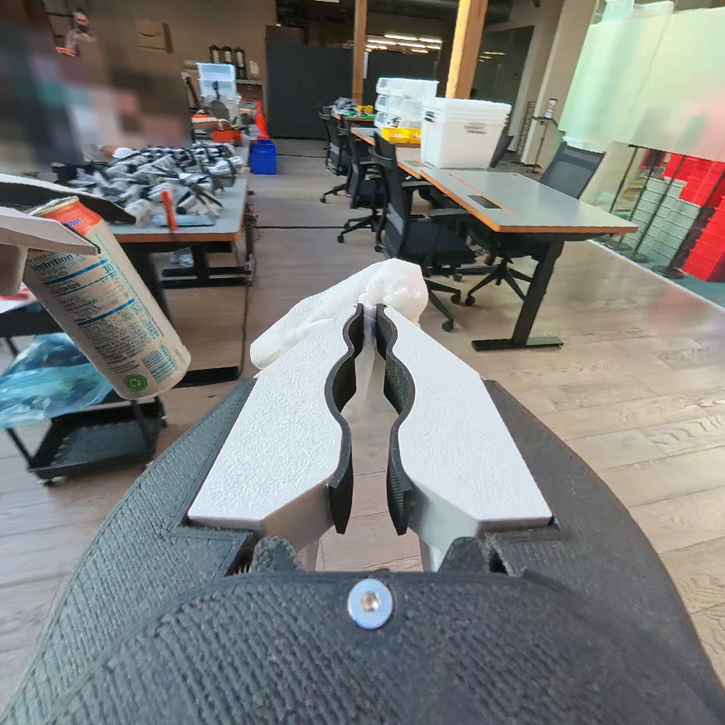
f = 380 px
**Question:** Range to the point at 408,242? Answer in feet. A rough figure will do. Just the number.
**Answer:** 7

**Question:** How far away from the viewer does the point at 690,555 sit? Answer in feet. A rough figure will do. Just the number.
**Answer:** 4

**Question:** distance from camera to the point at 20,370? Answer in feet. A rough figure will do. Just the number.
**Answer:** 4

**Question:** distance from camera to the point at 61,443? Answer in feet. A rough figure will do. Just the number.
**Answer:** 5

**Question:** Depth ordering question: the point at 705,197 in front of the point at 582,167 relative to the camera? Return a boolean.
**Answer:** False

